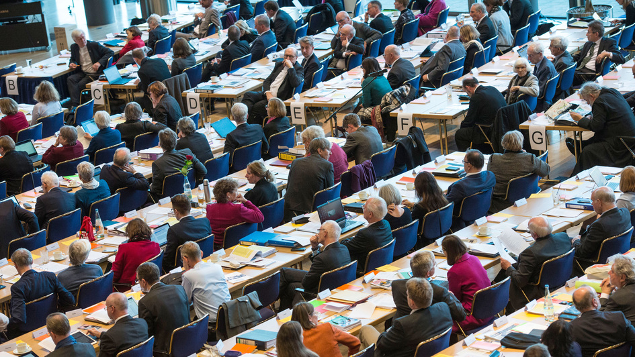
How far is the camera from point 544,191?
16656mm

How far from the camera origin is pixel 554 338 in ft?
32.4

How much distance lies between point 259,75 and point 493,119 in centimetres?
639

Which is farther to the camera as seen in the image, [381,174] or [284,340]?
[381,174]

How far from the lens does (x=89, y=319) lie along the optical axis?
12805 millimetres

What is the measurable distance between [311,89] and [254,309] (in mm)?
11800

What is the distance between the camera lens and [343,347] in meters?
13.8

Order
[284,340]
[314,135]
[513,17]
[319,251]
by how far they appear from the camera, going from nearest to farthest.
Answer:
[284,340]
[319,251]
[314,135]
[513,17]

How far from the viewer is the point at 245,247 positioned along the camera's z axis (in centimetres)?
1474

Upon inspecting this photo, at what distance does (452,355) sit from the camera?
10852 mm

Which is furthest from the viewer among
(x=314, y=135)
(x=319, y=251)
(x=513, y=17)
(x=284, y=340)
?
(x=513, y=17)

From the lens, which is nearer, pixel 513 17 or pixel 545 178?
pixel 545 178

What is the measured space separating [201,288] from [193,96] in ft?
40.3

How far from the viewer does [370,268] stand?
1407cm

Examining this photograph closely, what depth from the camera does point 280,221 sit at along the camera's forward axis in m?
17.3

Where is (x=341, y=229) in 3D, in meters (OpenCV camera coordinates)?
(0.22, 0.47, 15.36)

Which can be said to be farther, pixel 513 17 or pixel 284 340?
pixel 513 17

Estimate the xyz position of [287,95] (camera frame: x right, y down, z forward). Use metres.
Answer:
(-0.43, -1.22, 24.59)

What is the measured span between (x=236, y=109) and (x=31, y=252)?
5110 millimetres

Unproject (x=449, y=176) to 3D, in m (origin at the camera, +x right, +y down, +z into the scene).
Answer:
(1.39, -0.02, 17.66)

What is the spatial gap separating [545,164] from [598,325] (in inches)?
251

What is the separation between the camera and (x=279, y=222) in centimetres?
1723

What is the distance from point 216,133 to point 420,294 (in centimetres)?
1090
